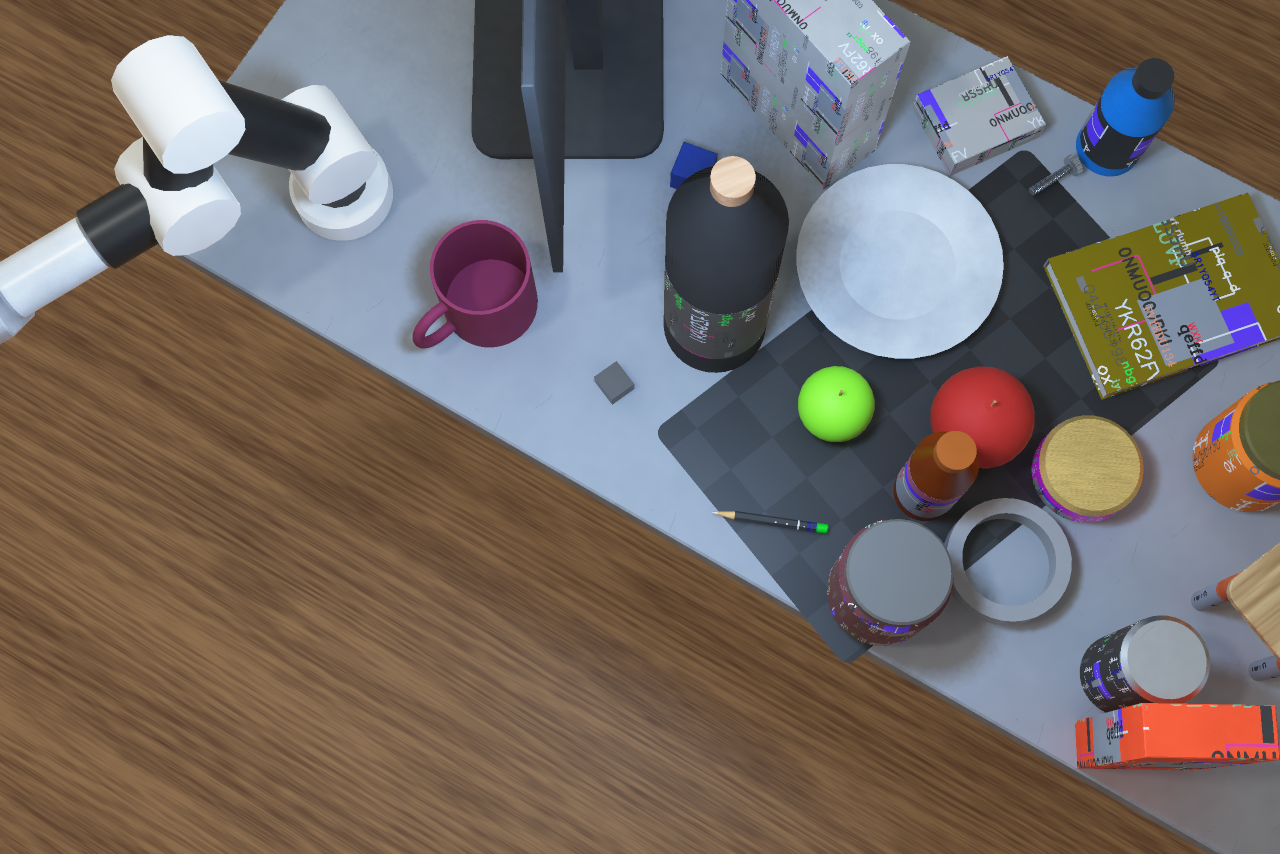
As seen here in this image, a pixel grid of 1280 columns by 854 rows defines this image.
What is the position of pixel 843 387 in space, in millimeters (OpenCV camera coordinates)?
(165, -32, 1278)

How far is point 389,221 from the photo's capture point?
54.28 inches

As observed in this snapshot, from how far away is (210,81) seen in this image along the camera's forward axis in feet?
3.600

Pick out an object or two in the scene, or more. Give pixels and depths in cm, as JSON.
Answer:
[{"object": "pencil", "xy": [775, 521], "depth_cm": 130.1}, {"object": "box", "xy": [1178, 737], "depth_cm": 108.6}]

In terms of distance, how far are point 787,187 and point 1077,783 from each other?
3.687 feet

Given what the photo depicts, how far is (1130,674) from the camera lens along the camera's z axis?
1155mm

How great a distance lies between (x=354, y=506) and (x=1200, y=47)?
145.2cm

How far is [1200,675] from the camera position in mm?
1154

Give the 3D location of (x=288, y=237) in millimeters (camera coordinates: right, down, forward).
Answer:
(-307, -165, 1376)

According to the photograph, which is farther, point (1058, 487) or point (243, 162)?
point (243, 162)

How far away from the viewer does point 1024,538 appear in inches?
51.36

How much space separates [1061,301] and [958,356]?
103 millimetres

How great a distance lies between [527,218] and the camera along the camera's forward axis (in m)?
1.379

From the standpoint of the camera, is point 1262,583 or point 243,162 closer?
point 1262,583

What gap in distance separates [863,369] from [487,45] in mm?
444

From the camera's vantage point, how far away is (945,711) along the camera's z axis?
2162 millimetres

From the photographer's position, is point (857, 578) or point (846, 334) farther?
point (846, 334)

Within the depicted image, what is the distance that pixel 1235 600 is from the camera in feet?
3.851
